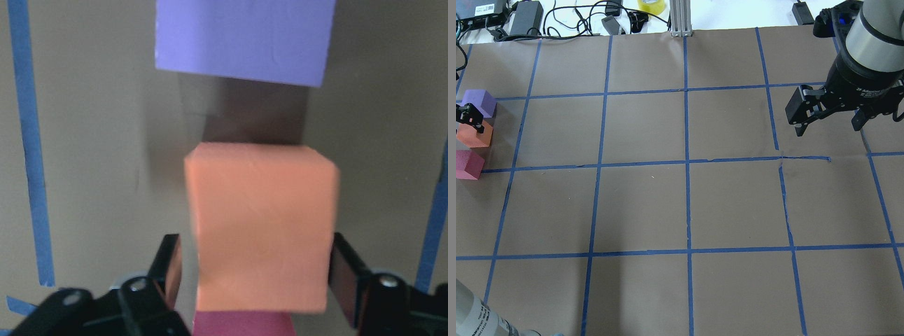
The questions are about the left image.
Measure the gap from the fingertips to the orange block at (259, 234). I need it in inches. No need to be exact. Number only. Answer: 1
